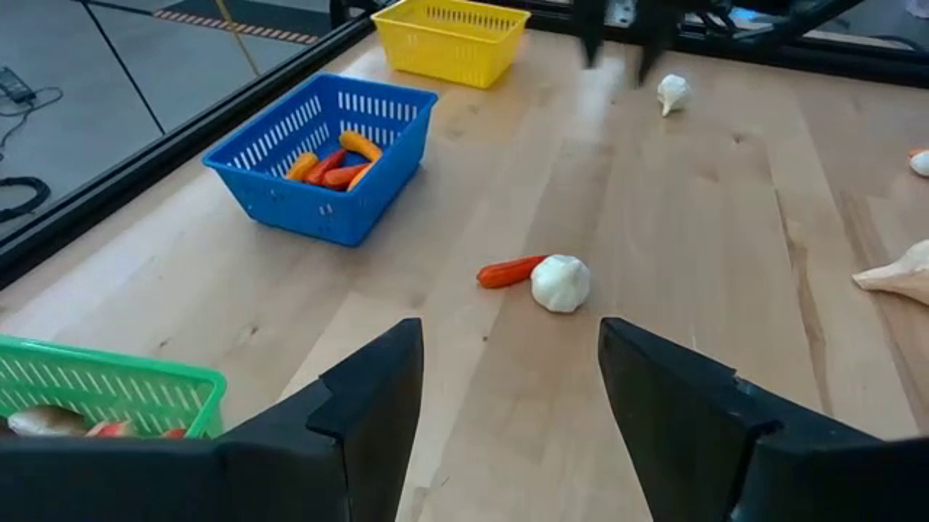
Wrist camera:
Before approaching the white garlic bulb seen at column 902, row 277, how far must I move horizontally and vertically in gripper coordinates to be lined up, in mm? 275 mm right and 56 mm down.
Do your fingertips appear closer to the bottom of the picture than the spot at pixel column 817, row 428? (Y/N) N.
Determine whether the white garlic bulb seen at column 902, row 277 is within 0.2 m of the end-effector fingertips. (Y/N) N.
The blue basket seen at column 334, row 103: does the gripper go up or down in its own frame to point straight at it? Up.
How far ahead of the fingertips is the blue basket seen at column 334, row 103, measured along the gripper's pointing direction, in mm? About 337 mm.
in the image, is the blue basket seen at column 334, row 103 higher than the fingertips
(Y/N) Y.
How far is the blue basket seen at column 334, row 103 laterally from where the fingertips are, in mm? 128 mm left.
